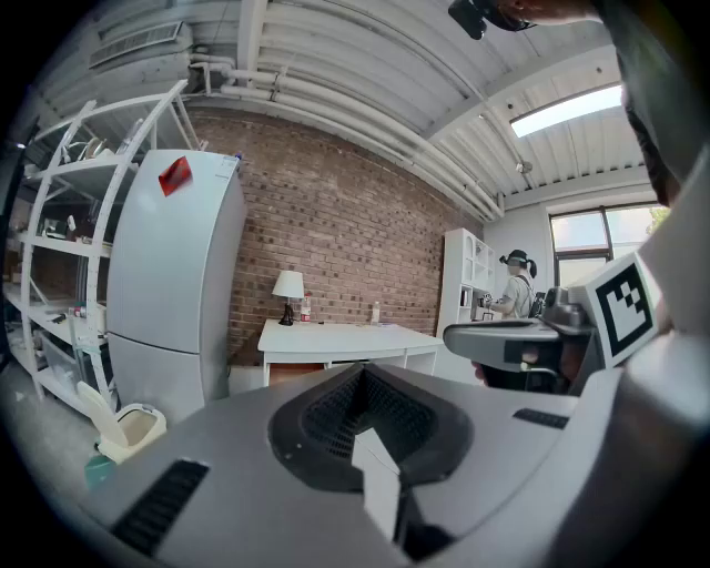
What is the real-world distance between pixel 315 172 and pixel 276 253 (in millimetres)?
782

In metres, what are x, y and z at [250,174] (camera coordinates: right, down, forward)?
(-0.834, -0.842, 1.041)

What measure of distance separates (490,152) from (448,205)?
932 mm

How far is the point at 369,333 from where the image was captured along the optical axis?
3.836 feet

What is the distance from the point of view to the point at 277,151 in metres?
1.122

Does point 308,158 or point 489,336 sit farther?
point 308,158

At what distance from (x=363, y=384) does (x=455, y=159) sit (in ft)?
8.768

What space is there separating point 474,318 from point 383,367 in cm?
285.1

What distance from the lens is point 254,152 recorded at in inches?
40.84

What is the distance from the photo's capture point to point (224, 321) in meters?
0.879

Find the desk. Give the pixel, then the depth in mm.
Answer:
(345, 338), 960 mm

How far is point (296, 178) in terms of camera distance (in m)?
1.207

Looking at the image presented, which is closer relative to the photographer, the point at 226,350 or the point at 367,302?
the point at 226,350

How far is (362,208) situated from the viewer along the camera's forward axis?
1.475 m

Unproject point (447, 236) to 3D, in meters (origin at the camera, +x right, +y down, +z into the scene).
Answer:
(1.120, -0.571, 1.904)

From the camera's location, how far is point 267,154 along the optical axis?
3.570ft

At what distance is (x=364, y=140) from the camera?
1328 millimetres

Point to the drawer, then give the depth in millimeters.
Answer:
(290,372), 802 millimeters

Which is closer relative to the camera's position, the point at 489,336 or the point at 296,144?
the point at 489,336
